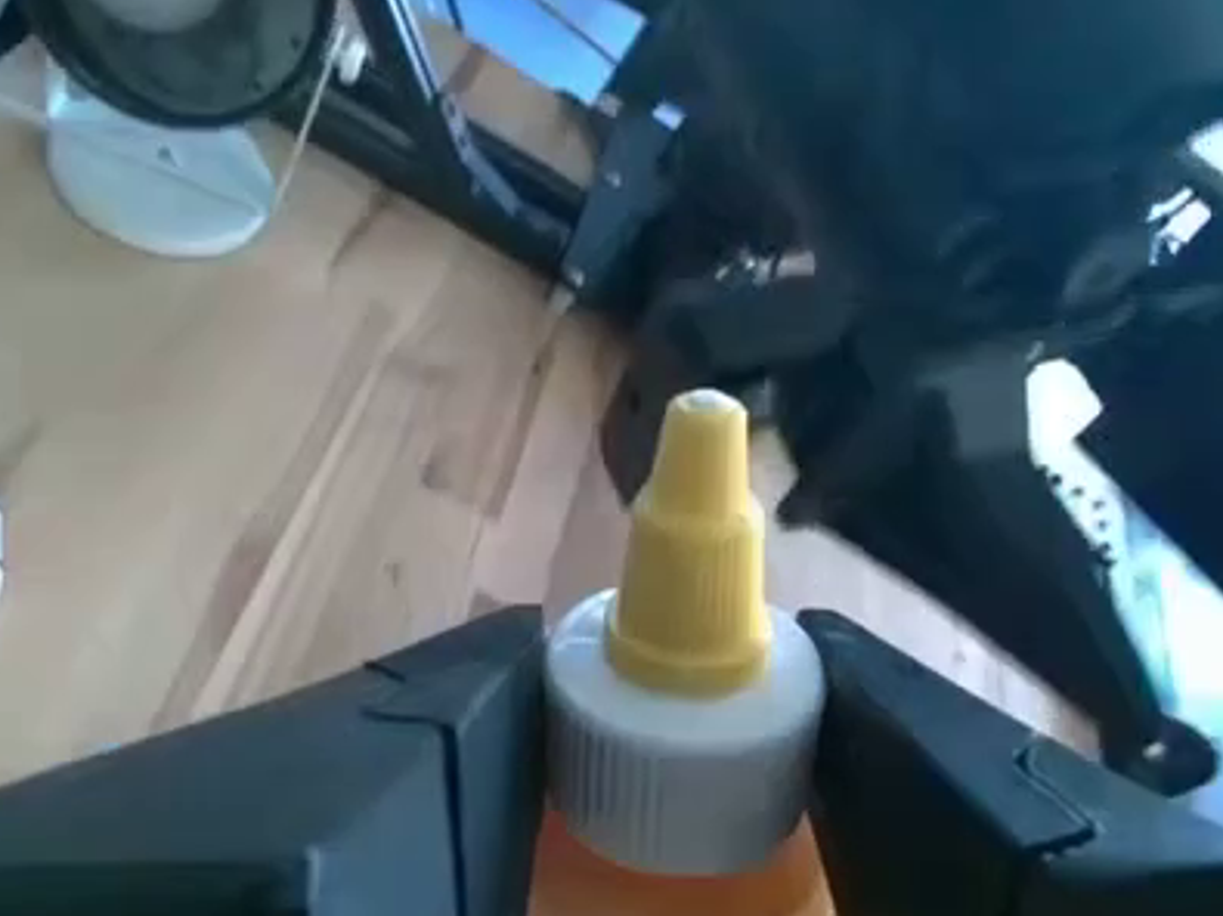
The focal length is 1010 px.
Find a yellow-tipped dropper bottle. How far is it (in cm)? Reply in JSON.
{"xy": [679, 898], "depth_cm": 9.2}
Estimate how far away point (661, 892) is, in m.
0.092
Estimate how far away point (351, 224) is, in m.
0.540
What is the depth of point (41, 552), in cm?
37.6
